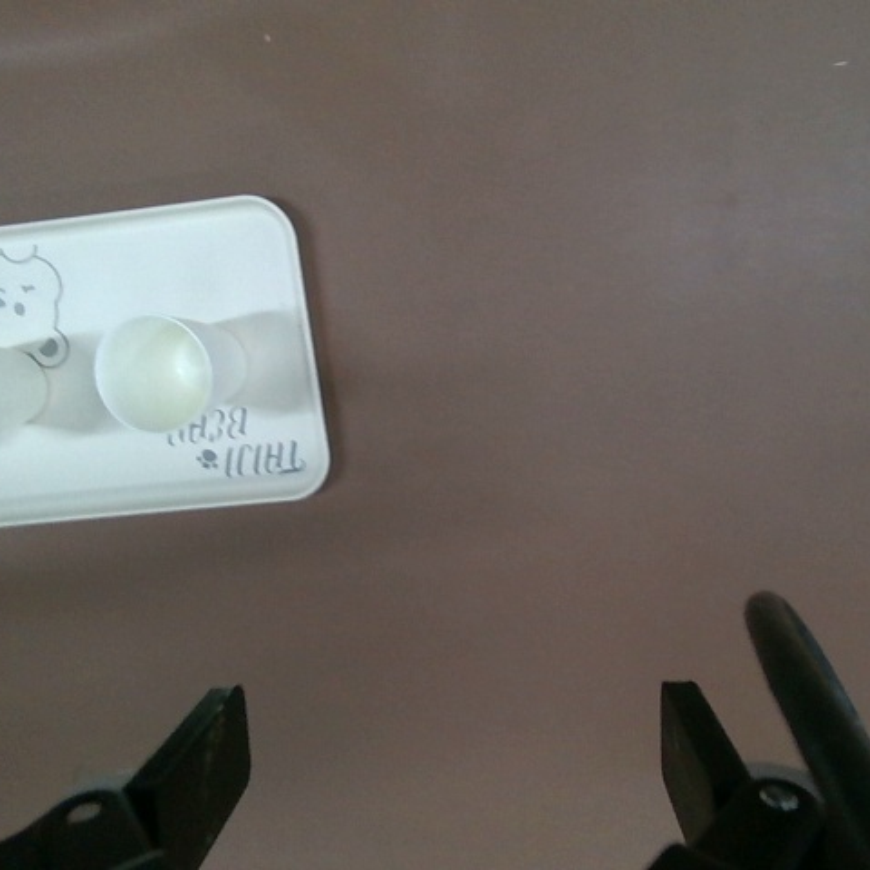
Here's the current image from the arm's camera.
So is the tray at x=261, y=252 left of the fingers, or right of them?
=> Left
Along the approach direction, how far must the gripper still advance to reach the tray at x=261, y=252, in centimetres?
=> 36.3 centimetres
